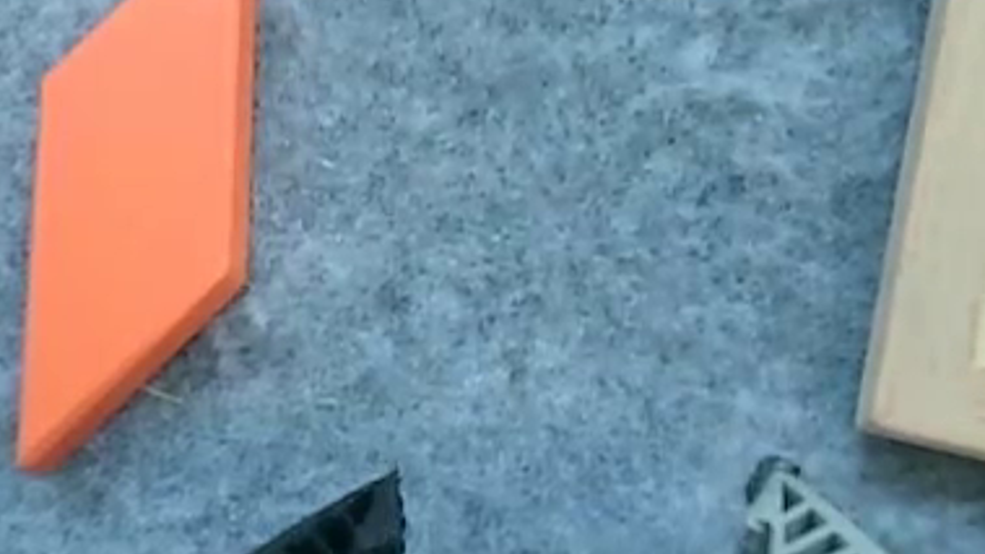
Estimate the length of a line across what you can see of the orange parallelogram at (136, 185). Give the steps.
Physical size ≈ 2.6 cm
Edge pixels: (34, 178), (249, 193)
Apparent size = √((249 − 34)² + (193 − 178)²) = 216 px
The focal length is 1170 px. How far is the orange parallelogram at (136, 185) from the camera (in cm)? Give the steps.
Depth = focal length × physical size ÷ apparent size = 1170 × 2.6 ÷ 216 = 14.1 cm
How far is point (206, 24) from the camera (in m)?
0.142
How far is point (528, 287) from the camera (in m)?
0.141
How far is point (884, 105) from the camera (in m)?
0.139
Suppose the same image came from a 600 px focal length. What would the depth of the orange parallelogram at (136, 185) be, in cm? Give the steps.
Depth = focal length × physical size ÷ apparent size = 600 × 2.6 ÷ 216 = 7.2 cm
